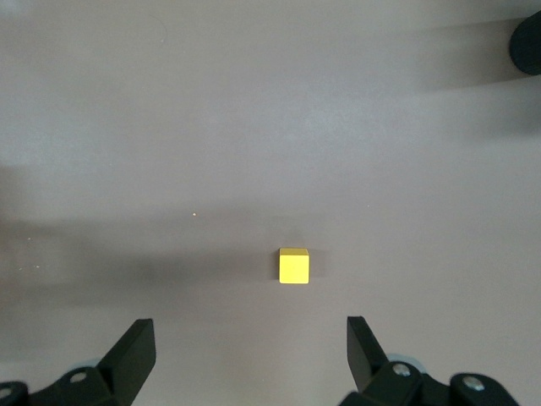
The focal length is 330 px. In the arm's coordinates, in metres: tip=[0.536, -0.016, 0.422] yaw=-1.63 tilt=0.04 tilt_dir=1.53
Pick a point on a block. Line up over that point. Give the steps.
Block: at (294, 266)
Where the gripper would land: (272, 210)
Error right in the picture ≈ 0.036 m
Error up in the picture ≈ -0.088 m
Picture right, in the arm's axes = (cos(yaw), sin(yaw)) = (cos(-1.63), sin(-1.63)) = (-0.059, -0.998)
Picture up, in the arm's axes = (-sin(yaw), cos(yaw)) = (0.998, -0.059)
Move = error right × picture right + error up × picture up = 0.036 × (-0.059, -0.998) + (-0.088) × (0.998, -0.059) = (-0.090, -0.031) m
New position = tip + move = (0.536, -0.016) + (-0.090, -0.031) = (0.446, -0.047) m
Distance to move = √((-0.090)² + (-0.031)²) = 0.095 m
Lined up before moving (within 0.02 m)? 0.095 ≥ 0.02, so no
